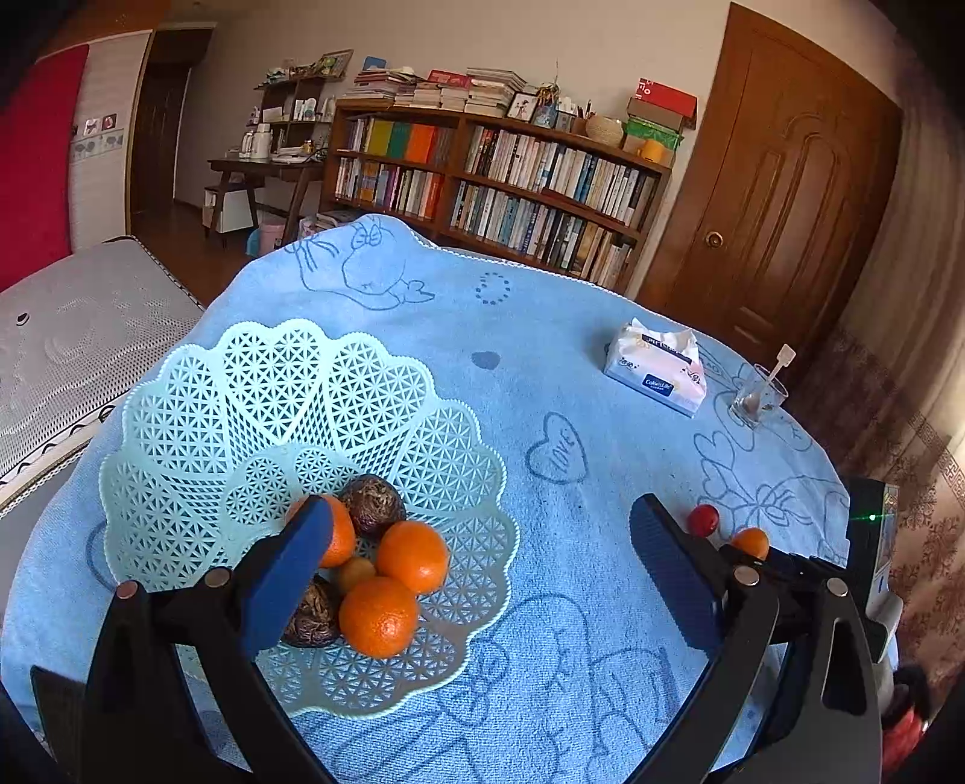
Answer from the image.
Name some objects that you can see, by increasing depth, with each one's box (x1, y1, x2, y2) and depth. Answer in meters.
1. orange fruit: [339, 576, 419, 659]; 0.131 m
2. dark brown dried fruit: [282, 575, 340, 648]; 0.132 m
3. orange fruit: [319, 495, 356, 568]; 0.160 m
4. orange fruit: [335, 556, 376, 594]; 0.164 m
5. orange fruit: [376, 520, 449, 594]; 0.168 m
6. light blue plastic basket: [100, 320, 519, 716]; 0.173 m
7. dark brown dried fruit: [338, 474, 406, 541]; 0.191 m
8. orange fruit: [730, 527, 770, 560]; 0.227 m
9. red fruit: [687, 504, 720, 537]; 0.256 m
10. tissue pack: [604, 319, 706, 417]; 0.388 m
11. clear glass cup: [730, 364, 788, 427]; 0.422 m
12. red box: [426, 69, 470, 87]; 1.118 m
13. wooden bookshelf: [319, 100, 671, 292]; 1.493 m
14. wooden desk: [208, 157, 324, 244]; 1.617 m
15. white thermos: [250, 123, 271, 159]; 1.642 m

